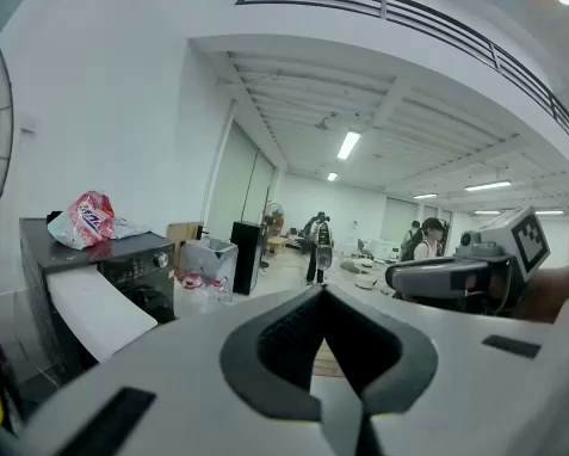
1. Depth to the point at column 211, row 213, please. Report lengths in m. Format: JSON
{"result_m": 2.74}
2. From this vantage point, how far off is the point at column 192, row 96 (m)? Format: JSON
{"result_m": 1.45}
3. What's the depth to the point at column 383, row 192 (m)? Format: JSON
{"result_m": 5.21}
